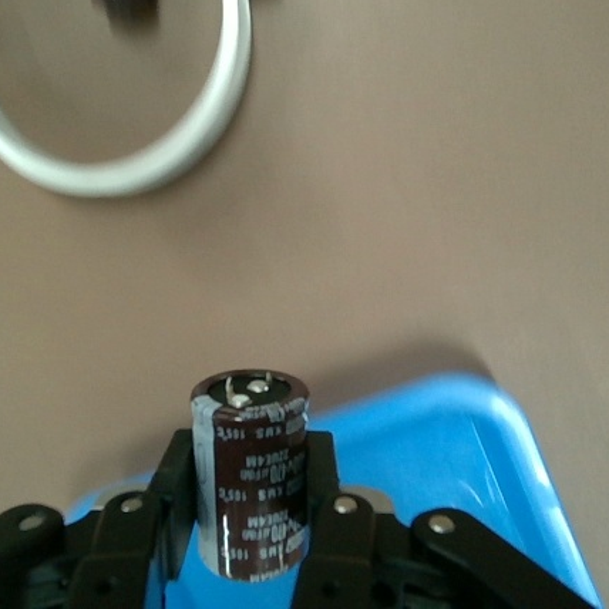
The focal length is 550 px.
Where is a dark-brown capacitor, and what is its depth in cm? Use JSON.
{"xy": [249, 424], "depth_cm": 12.9}
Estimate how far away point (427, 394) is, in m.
0.257
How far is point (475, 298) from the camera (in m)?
0.283
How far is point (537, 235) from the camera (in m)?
0.274
